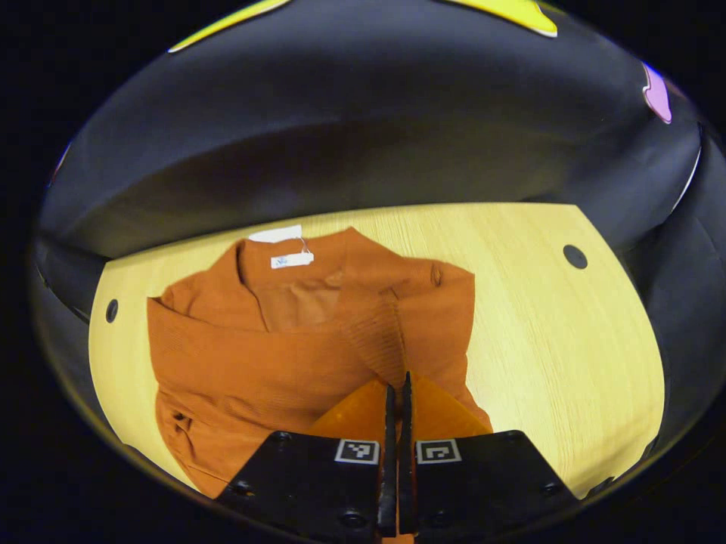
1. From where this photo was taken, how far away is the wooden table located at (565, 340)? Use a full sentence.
Looking through the camera, the wooden table located at (565, 340) is about 211 millimetres away.
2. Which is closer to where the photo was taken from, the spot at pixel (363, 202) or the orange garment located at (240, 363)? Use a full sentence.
Of the spot at pixel (363, 202) and the orange garment located at (240, 363), the shallower in depth is the orange garment located at (240, 363).
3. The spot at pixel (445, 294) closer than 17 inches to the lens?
yes
